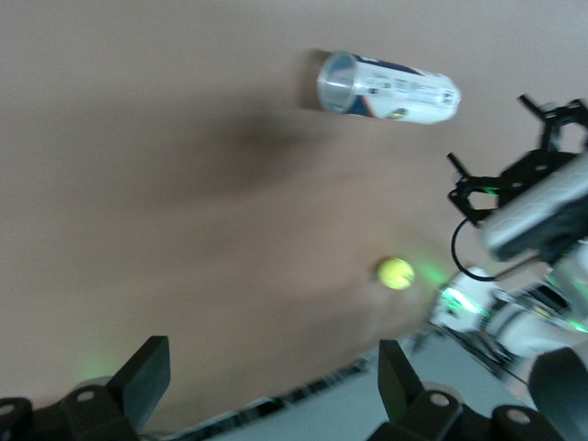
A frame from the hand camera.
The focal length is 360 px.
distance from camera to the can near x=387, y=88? approximately 17.9 in
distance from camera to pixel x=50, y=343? approximately 19.4 in
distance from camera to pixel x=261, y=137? approximately 19.0 in
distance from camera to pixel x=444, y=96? approximately 20.0 in
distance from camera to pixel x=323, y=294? approximately 29.6 in
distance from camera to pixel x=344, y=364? approximately 38.8 in
